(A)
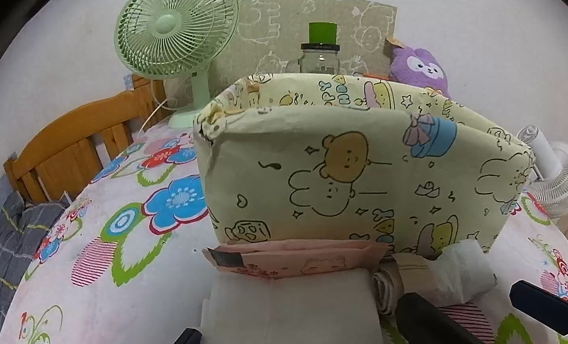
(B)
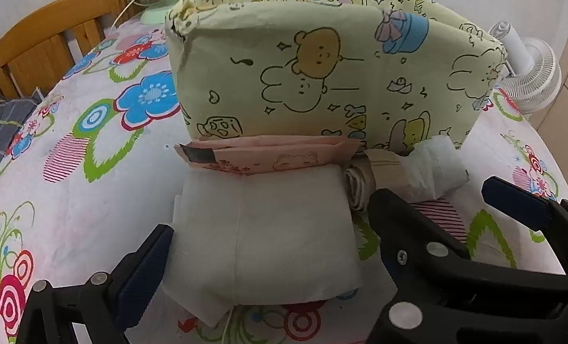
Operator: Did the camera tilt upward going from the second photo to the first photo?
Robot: yes
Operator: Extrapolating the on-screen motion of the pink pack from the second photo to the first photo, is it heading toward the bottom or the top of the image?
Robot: the bottom
